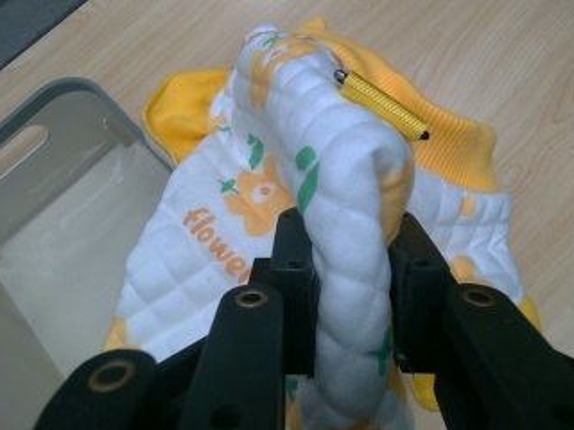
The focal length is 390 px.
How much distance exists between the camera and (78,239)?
36.1 cm

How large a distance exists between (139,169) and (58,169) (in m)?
0.07

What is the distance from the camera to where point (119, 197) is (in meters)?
0.37

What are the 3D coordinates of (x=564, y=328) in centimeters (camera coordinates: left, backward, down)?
(-20.7, -27.9, 8.5)

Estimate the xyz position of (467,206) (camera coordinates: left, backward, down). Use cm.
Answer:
(-5.9, -12.4, -0.3)

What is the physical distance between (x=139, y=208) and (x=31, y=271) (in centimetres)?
11.0

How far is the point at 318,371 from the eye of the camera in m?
0.08

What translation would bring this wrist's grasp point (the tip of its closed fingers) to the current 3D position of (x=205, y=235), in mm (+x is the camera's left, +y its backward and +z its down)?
(40, -13, -1)

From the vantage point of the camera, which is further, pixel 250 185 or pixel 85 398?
pixel 250 185

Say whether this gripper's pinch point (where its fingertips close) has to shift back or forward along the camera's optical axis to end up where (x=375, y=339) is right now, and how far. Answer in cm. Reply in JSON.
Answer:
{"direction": "back", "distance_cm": 3.5}

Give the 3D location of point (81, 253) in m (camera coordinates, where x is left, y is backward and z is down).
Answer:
(0.184, -0.356, 0.035)

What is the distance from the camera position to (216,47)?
0.40 m

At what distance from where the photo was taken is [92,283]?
0.35 metres

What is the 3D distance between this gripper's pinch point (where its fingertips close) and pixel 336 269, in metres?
0.04

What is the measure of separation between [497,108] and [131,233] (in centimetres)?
34.5

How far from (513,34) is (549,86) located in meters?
0.06

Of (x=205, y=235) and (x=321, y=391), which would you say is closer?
(x=321, y=391)

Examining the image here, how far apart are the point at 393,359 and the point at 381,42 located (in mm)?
359

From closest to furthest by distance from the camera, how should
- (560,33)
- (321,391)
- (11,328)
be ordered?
(321,391), (11,328), (560,33)

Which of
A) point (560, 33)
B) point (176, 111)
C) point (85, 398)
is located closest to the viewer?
point (85, 398)

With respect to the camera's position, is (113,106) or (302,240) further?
(113,106)

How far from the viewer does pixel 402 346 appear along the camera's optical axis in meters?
0.08

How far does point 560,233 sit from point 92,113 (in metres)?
0.40

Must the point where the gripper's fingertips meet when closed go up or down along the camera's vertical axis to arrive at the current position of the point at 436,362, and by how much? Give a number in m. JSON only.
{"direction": "down", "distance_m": 0.023}

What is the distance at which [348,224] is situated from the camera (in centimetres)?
7.7

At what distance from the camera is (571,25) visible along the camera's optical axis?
349mm

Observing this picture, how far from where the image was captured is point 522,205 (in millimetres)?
309
